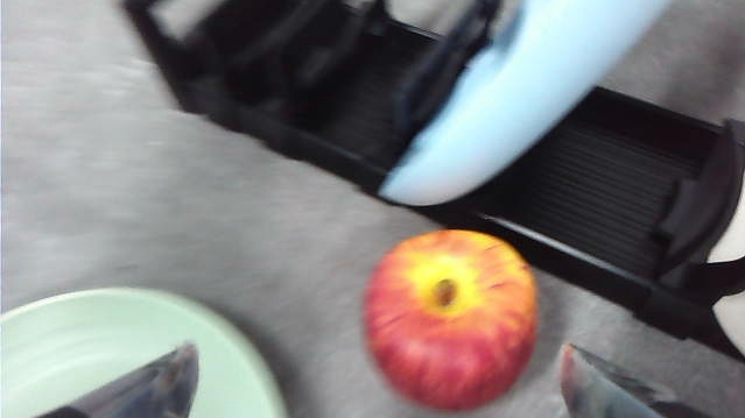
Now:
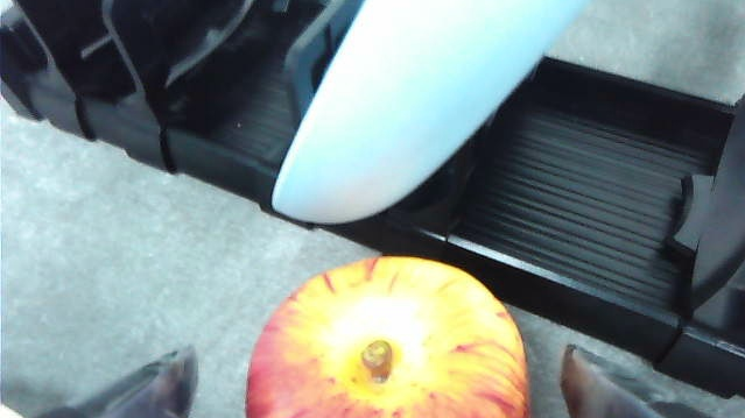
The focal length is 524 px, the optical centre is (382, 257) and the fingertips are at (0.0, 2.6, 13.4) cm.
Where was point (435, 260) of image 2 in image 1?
[482, 232]
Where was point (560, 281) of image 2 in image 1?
[570, 251]
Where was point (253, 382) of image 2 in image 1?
[370, 299]
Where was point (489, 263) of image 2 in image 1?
[519, 236]
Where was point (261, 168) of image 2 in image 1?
[361, 161]
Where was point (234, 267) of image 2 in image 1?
[337, 229]
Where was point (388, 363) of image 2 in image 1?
[450, 293]
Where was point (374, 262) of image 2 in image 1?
[443, 232]
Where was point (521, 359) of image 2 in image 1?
[533, 295]
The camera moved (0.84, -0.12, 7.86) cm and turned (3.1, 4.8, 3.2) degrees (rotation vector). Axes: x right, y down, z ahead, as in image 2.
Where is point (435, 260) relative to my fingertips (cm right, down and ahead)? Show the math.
In image 1: (482, 232)
Lens distortion: small
Without the rotation = (482, 232) rotated by (-3.1, -4.8, -3.2) degrees = (436, 256)
Shift in y = 256 - 260 = -4 px, too small to triangulate
Estimated depth ≈ 18.6 cm
Right of the camera = (x - centre x) · depth / focal length = (435 - 382) · 18.6 / 524 = 1.9 cm
Down from the camera = (y - centre y) · depth / focal length = (260 - 257) · 18.6 / 524 = 0.1 cm
Offset = (right, down, depth) - fingertips = (1.9, 0.1, 18.6) - (0.0, 2.6, 13.4) = (1.9, -2.5, 5.2) cm
Would closing now pinch that exact spot? no
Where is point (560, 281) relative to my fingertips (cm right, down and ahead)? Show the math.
In image 1: (570, 251)
Lens distortion: small
Without the rotation = (570, 251) rotated by (-3.1, -4.8, -3.2) degrees = (522, 270)
Shift in x = 522 - 560 = -38 px
Pixels from centre = 522 - 382 = 140 px
Depth = (focal length · move right - pixels from centre · move ahead) / shift = (524 · 0.84 - 140 · 7.86) / (-38) = (440.16 - 1100.4) / (-38) = -660.24 / (-38) = 17.4 cm
Right of the camera = (x - centre x) · depth / focal length = (560 - 382) · 17.4 / 524 = 5.9 cm
Down from the camera = (y - centre y) · depth / focal length = (281 - 257) · 17.4 / 524 = 0.8 cm
Offset = (right, down, depth) - fingertips = (5.9, 0.8, 17.4) - (0.0, 2.6, 13.4) = (5.9, -1.8, 4.0) cm
Would closing now pinch that exact spot? no
